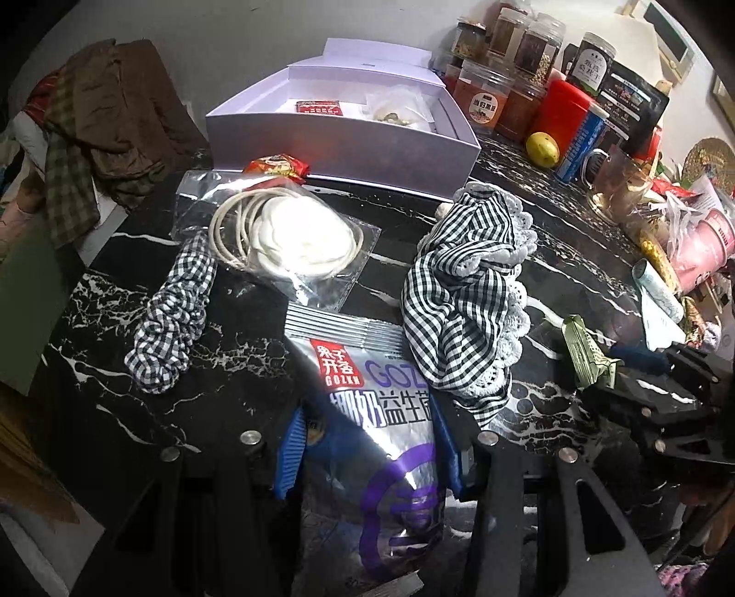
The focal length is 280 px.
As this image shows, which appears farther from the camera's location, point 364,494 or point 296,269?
point 296,269

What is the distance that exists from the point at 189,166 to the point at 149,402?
225 mm

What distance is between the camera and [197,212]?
122 mm

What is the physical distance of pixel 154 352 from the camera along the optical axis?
0.323 ft

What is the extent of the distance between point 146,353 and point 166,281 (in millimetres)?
40

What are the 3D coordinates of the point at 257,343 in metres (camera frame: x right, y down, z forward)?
(-0.055, 0.016, 0.136)

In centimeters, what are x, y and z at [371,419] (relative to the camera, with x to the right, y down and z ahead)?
(0.2, 3.1, 7.7)

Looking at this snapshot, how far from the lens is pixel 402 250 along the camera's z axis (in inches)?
7.23

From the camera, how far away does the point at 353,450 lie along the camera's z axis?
76 mm

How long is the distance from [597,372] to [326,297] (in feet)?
0.550

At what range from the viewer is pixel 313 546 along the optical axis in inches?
2.89

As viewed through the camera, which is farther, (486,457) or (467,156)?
(467,156)

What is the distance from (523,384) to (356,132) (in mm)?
204

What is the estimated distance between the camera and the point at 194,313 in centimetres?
12.2

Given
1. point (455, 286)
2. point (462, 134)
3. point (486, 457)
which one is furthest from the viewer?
point (462, 134)

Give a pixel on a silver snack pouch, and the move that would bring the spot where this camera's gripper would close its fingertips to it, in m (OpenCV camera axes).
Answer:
(391, 441), offset (0.007, 0.003, -0.056)

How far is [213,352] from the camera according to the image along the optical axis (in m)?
0.129

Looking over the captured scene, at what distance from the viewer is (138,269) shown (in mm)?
146
